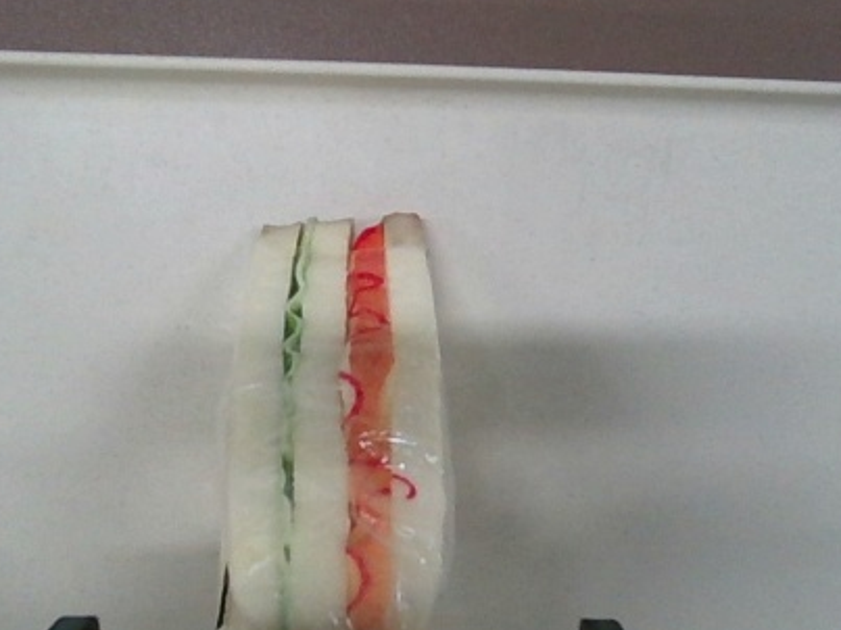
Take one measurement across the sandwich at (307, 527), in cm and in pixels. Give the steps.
Physical span ≈ 4.8 cm
Edges: (223, 523), (449, 534)
Apparent span = √((449 − 223)² + (534 − 523)²) = 226 px
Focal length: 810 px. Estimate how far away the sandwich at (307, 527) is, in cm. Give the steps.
Depth = focal length × physical span / apparent span = 810 × 4.8 / 226 = 17.2 cm
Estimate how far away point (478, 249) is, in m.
0.237
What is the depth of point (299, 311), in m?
0.209
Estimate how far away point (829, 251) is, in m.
0.243
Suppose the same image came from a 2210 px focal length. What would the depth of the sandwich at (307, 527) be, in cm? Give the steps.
Depth = focal length × physical span / apparent span = 2210 × 4.8 / 226 = 46.9 cm
